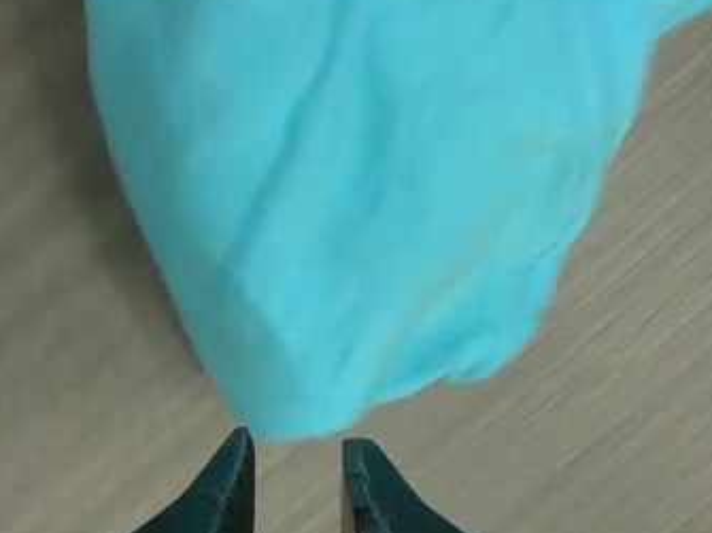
range to point 645,22 = 0.191 m
point 105,90 or point 630,166 farther away = Point 630,166
viewer distance to point 649,100 = 0.232 m
point 498,398 distance to camera = 0.241 m
measured depth of point 549,185 = 0.201 m
estimated 3D distance, point 630,166 to point 549,185 = 0.046 m
3D distance between point 498,398 and point 645,22 = 0.107 m
